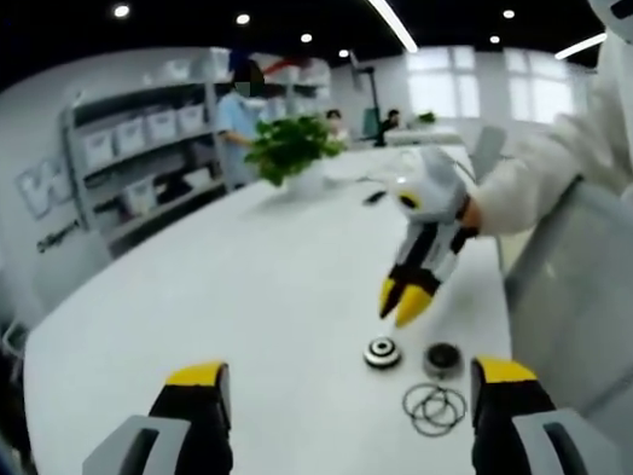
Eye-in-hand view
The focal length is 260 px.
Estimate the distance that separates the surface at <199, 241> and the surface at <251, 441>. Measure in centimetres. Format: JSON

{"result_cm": 66.2}

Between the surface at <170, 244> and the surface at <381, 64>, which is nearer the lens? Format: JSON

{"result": "surface at <170, 244>"}

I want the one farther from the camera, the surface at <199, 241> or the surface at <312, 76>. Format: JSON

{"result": "surface at <312, 76>"}

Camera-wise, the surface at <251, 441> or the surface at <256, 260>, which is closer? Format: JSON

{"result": "surface at <251, 441>"}

